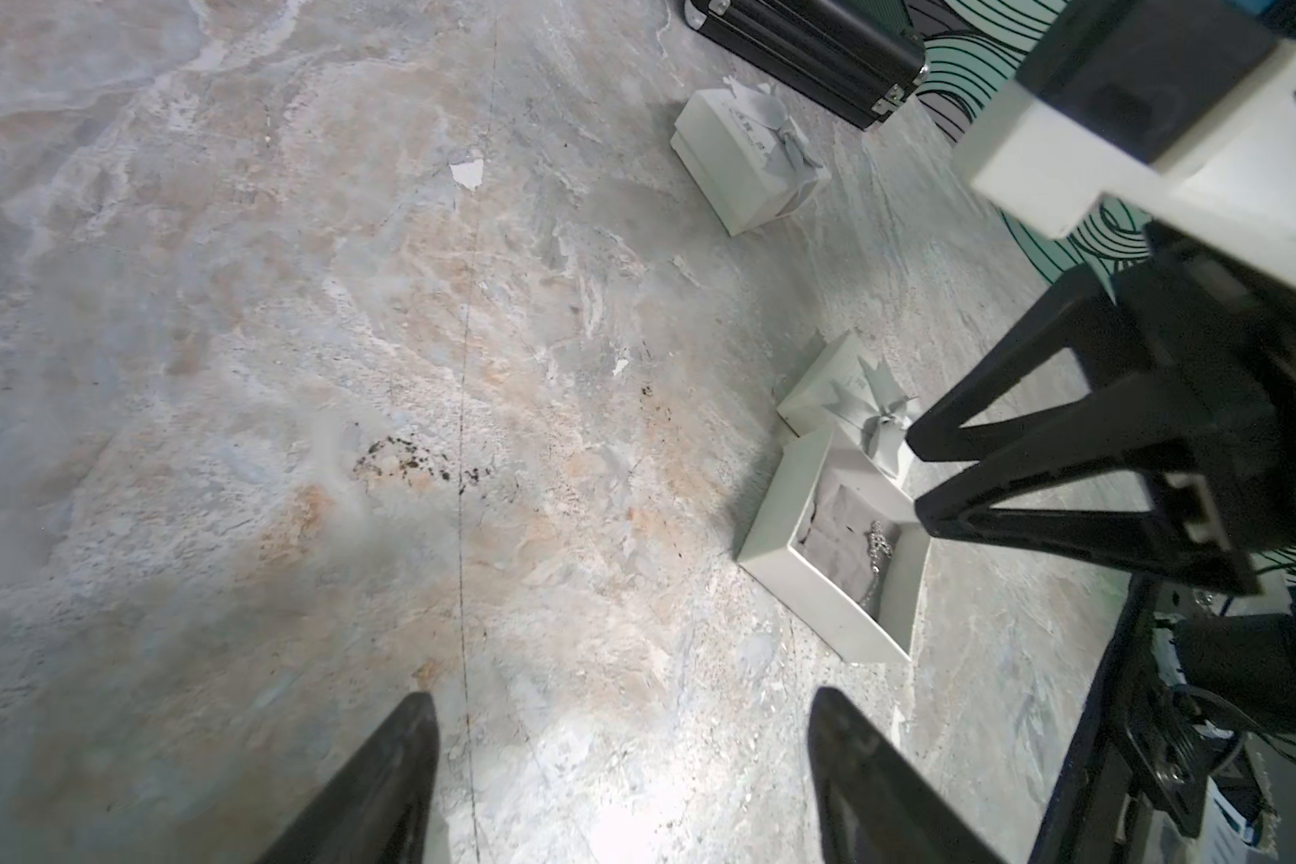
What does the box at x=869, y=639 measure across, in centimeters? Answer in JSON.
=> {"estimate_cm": 8.8}
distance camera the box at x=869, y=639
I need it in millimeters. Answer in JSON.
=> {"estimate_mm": 224}
